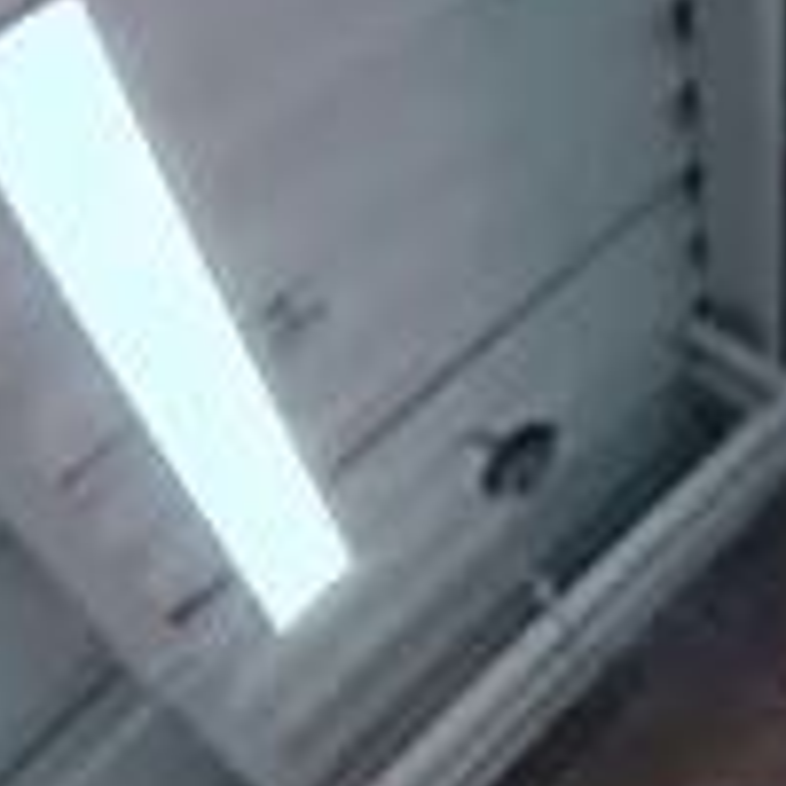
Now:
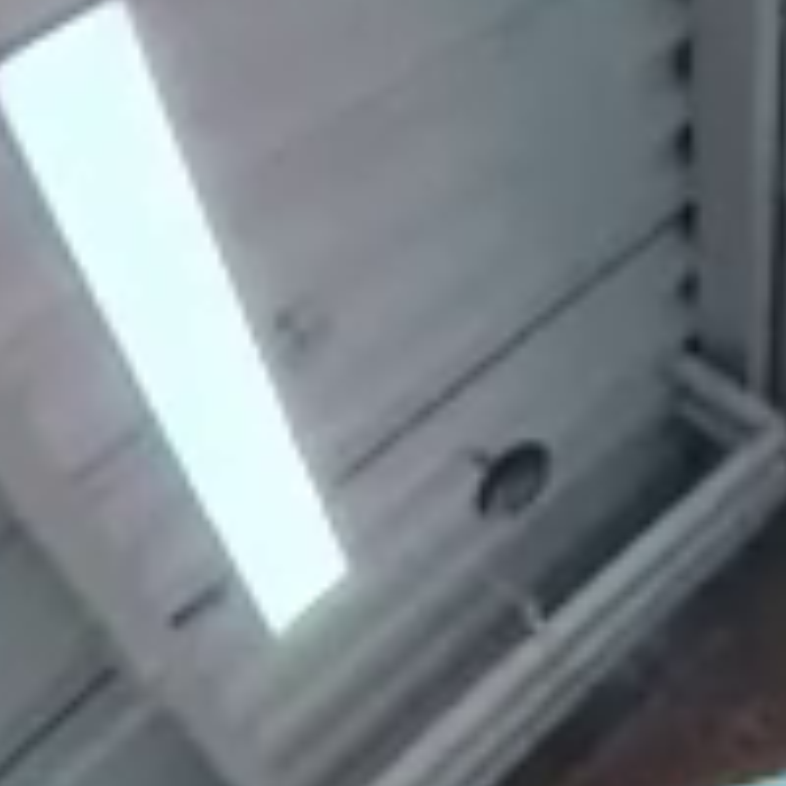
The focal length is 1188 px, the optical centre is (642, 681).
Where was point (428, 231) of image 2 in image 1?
[420, 209]
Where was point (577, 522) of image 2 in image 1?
[588, 496]
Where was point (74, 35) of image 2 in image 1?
[29, 31]
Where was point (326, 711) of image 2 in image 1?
[336, 699]
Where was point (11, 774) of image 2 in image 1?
[18, 785]
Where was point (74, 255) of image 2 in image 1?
[43, 264]
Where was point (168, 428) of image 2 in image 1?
[155, 428]
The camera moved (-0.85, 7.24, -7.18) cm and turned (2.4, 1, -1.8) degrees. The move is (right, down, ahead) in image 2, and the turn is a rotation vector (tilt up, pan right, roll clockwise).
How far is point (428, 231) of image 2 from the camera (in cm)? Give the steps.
Match in image 1: (420, 209)
Lens distortion: too large to triangulate
Depth by eye ~ 239.1 cm
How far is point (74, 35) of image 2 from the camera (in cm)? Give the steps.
Match in image 1: (29, 31)
Lens distortion: too large to triangulate
Depth by eye ~ 123.6 cm
